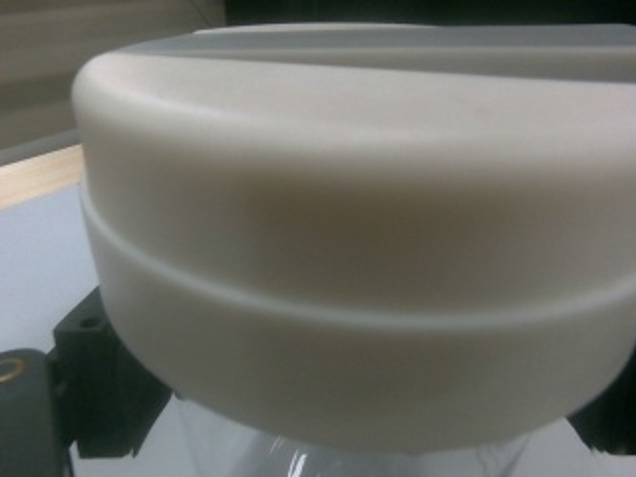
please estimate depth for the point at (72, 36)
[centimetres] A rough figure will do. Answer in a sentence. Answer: Measured from the camera, the point at (72, 36) is 118 cm away.
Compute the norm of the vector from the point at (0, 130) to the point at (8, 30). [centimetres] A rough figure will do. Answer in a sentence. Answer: The straight-line distance between the point at (0, 130) and the point at (8, 30) is 26 cm.
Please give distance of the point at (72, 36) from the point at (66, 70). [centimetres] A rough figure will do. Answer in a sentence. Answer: Measured point to point, the point at (72, 36) and the point at (66, 70) are 9 cm apart.
